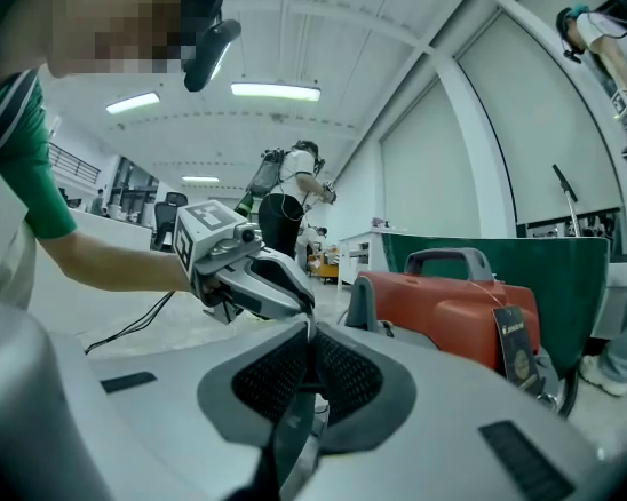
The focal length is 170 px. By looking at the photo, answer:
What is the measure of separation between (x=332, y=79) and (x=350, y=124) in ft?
3.294

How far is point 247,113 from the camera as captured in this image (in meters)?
2.444

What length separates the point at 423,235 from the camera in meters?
1.745

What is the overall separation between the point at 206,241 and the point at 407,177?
2474mm

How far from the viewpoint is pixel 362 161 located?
9.910ft

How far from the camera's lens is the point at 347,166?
12.598ft

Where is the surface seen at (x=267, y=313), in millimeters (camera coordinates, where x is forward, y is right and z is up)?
(166, -46, -64)

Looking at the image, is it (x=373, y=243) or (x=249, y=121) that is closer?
(x=373, y=243)

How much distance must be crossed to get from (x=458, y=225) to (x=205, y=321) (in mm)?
2156

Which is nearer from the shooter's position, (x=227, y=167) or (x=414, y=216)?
(x=414, y=216)

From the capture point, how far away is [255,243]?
23.0 cm

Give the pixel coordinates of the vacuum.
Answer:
[453,299]

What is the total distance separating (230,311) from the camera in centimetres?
21.7

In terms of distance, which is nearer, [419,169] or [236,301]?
[236,301]

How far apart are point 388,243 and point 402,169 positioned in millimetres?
1784

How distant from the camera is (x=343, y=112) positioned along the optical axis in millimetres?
2404

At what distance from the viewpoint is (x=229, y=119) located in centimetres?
245.2

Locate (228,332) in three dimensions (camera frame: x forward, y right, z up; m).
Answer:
(0.890, -0.485, -0.474)
